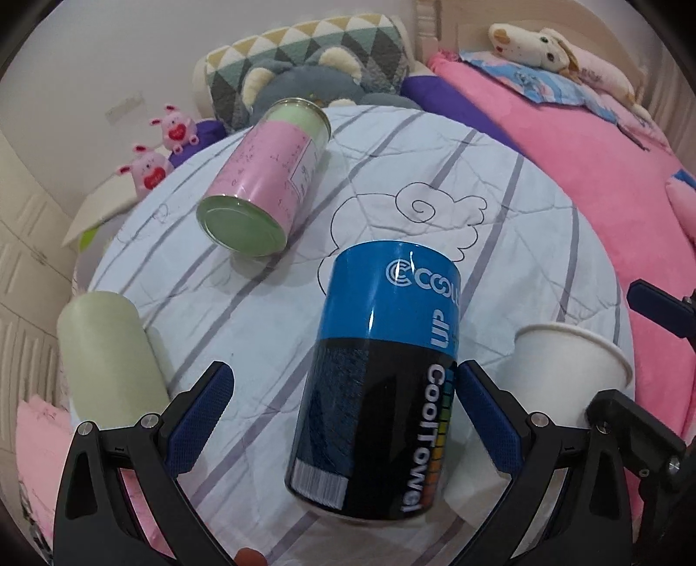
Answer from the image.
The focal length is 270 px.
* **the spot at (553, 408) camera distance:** 6.3 cm
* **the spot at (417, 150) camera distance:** 22.0 cm
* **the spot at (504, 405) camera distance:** 7.1 cm
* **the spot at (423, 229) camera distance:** 17.7 cm
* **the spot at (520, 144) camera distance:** 44.2 cm
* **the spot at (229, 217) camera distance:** 15.0 cm
